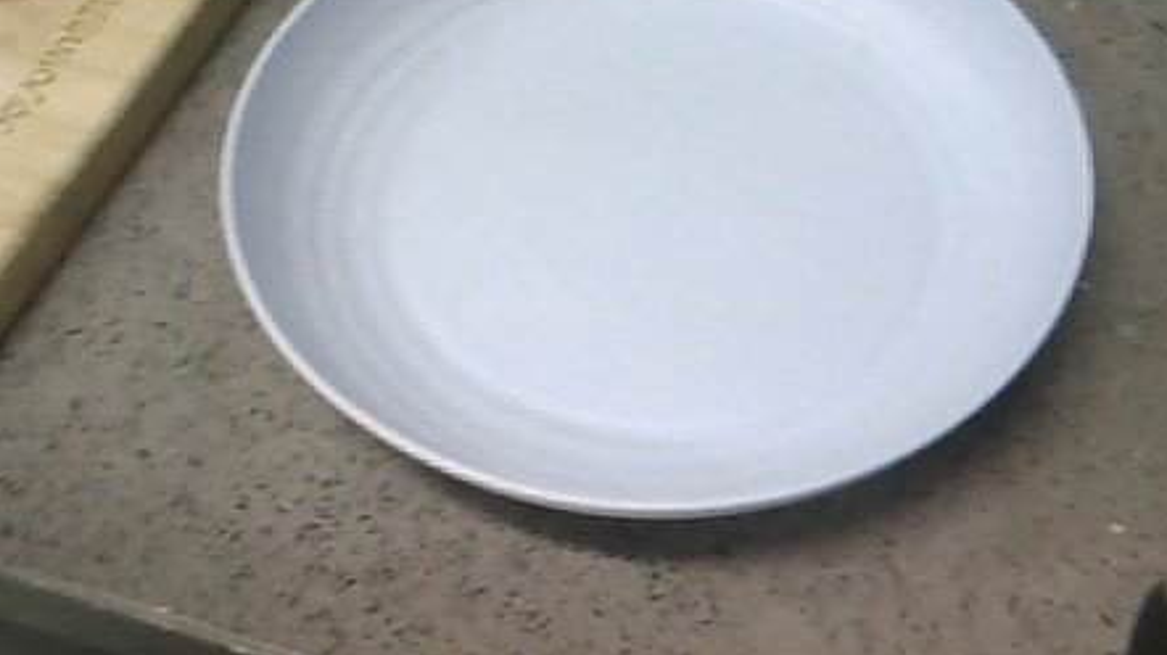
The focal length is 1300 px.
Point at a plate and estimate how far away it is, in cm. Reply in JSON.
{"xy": [666, 191], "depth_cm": 37.1}
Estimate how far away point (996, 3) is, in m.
0.375
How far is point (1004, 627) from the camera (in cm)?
30.3
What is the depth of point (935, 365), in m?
0.328
